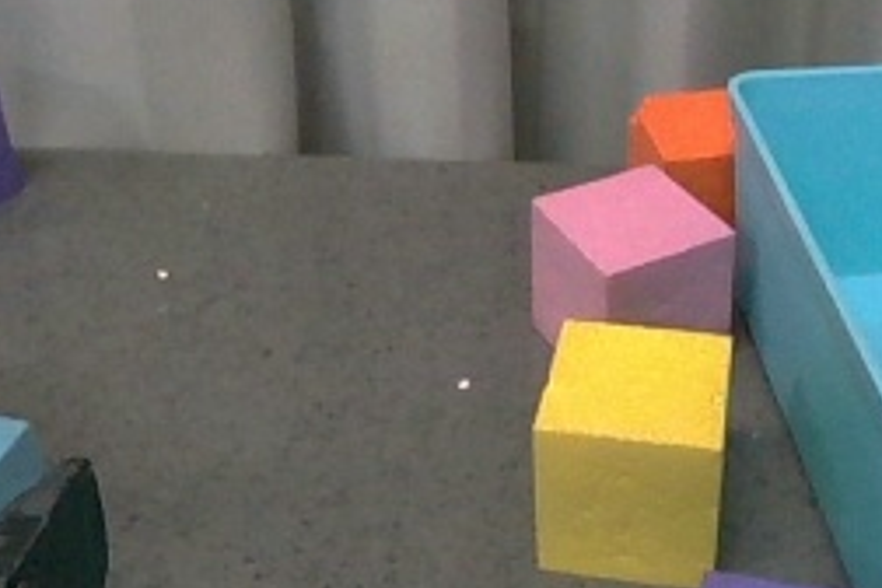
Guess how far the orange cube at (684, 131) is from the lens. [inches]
24 inches
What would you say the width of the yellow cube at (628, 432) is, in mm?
57 millimeters
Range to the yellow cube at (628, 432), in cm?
42 centimeters
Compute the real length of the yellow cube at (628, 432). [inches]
3 inches
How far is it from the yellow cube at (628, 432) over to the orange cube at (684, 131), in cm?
21 centimeters
